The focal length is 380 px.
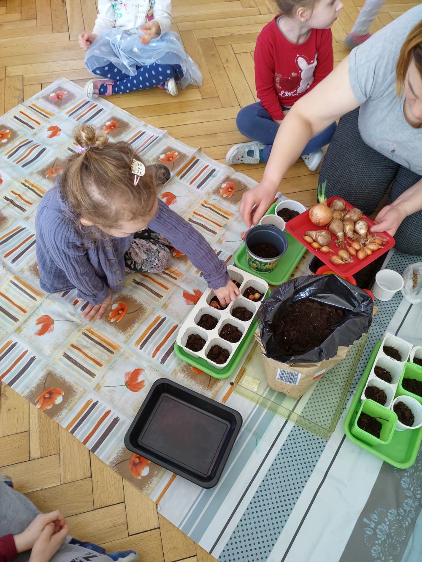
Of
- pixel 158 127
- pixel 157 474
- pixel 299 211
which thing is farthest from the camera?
pixel 158 127

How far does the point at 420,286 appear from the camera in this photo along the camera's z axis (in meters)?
1.25

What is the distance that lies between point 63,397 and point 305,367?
0.70m

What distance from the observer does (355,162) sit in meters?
1.26

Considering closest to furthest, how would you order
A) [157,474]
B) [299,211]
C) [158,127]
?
[157,474], [299,211], [158,127]

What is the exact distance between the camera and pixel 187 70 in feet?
5.59

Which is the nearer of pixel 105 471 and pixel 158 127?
pixel 105 471

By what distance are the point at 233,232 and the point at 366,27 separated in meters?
1.38

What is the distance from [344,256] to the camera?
3.66 ft

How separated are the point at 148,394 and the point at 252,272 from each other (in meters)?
0.50

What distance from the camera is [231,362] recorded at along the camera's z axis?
3.73 ft

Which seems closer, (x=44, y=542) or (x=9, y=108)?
(x=44, y=542)

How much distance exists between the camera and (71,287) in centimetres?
121

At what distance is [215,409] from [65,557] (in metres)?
0.48

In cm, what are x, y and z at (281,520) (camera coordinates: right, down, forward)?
(18, 60, 96)

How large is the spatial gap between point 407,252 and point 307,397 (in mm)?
638

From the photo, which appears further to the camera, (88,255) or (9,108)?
(9,108)

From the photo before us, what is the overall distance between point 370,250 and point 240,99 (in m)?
1.04

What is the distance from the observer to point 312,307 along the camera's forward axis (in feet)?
3.23

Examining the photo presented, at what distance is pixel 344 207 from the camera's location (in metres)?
1.23

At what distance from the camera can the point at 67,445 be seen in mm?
1056

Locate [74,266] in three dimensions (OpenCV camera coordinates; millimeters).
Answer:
(-354, -37, 984)

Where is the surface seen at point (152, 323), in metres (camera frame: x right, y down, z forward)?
(-0.19, 0.14, 1.22)
